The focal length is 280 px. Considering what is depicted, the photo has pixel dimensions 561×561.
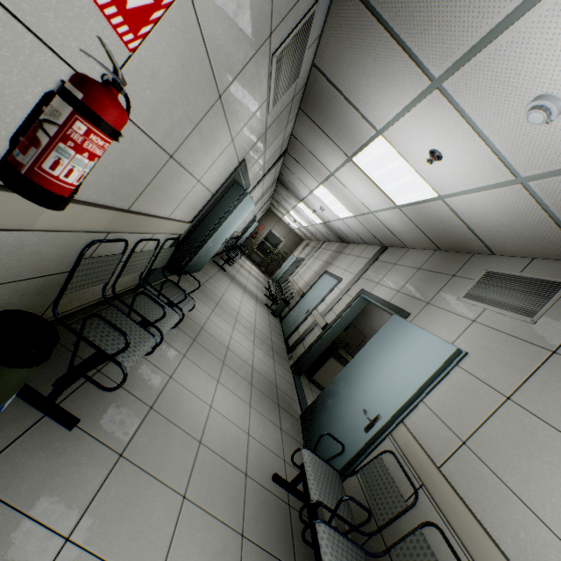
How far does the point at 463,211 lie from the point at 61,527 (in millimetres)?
3986

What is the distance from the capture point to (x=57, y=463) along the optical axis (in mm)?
1493

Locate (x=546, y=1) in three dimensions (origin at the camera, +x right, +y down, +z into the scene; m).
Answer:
(1.22, -1.28, 1.29)

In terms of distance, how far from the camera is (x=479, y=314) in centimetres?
294

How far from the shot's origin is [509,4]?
1.39 m

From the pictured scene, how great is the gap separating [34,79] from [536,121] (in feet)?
7.90

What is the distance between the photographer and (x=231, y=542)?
6.02ft

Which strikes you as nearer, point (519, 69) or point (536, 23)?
point (536, 23)

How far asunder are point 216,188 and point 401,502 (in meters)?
3.50

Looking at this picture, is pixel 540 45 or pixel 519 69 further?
pixel 519 69

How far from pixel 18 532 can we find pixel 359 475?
8.48 ft

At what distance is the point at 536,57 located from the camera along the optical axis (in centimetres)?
148

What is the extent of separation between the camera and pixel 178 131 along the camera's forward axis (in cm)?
165

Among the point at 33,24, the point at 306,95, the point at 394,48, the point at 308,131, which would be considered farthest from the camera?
the point at 308,131

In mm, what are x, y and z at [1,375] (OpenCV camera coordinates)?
(-1135, 387, 1141)

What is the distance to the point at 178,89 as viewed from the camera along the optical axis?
1.37m

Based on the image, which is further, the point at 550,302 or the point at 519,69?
the point at 550,302

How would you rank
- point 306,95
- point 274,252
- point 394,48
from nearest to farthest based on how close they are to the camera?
point 394,48
point 306,95
point 274,252

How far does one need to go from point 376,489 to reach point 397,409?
26.6 inches

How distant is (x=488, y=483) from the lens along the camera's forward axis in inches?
74.9

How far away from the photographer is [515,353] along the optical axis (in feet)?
7.73

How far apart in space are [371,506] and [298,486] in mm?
719

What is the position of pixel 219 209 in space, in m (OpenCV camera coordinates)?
(-1.10, -1.27, 5.06)
